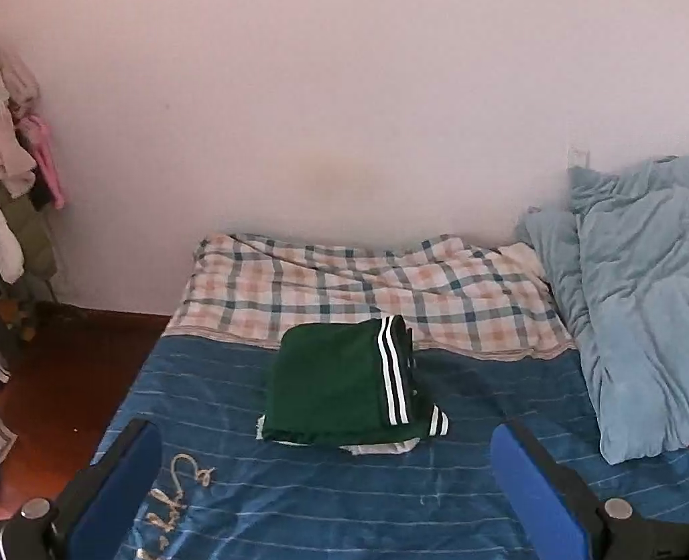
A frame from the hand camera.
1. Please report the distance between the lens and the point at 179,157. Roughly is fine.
around 128cm
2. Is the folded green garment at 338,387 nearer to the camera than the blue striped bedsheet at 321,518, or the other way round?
the blue striped bedsheet
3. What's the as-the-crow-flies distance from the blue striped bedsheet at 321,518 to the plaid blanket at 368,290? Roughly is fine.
around 66cm
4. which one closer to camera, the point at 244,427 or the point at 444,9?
the point at 244,427
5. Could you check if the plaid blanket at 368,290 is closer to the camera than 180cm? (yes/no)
yes
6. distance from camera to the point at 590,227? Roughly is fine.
around 105cm
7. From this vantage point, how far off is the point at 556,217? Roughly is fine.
around 116cm
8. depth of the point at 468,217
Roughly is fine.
around 129cm
